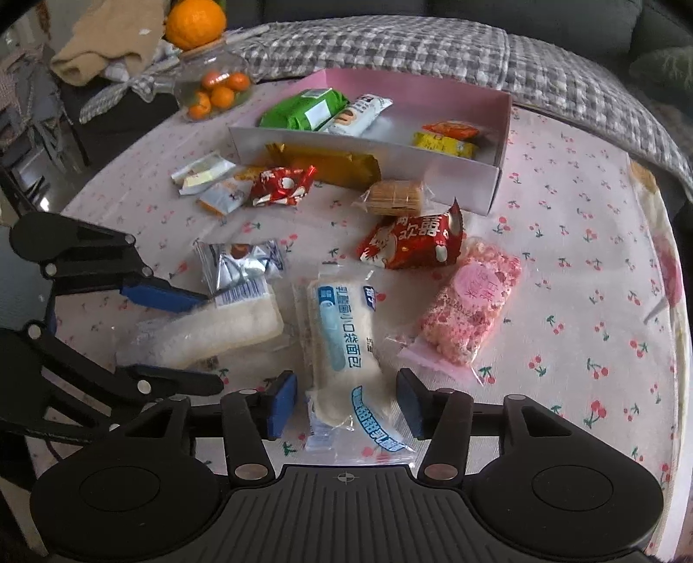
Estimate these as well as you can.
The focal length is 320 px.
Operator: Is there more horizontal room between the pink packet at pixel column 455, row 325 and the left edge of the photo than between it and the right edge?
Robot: Yes.
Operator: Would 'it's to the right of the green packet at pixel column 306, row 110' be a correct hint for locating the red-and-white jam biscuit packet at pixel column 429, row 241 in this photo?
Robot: Yes.
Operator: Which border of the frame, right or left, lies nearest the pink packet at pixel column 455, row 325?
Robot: Right.
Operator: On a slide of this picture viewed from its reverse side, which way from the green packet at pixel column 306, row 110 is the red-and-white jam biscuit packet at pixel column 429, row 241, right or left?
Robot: Left.
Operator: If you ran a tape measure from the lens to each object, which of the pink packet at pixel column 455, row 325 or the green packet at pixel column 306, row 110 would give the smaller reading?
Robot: The pink packet.
